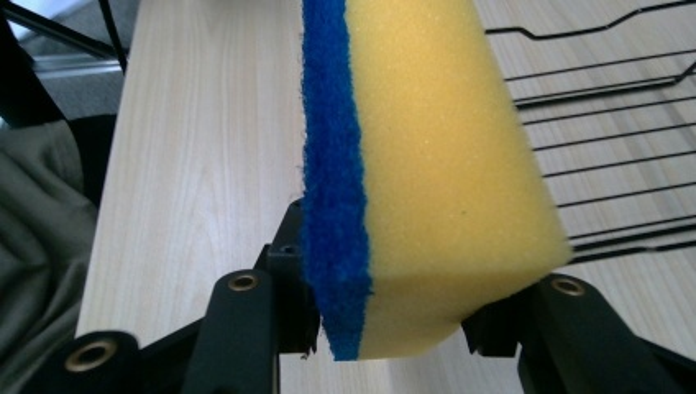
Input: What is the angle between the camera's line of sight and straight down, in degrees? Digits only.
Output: 26
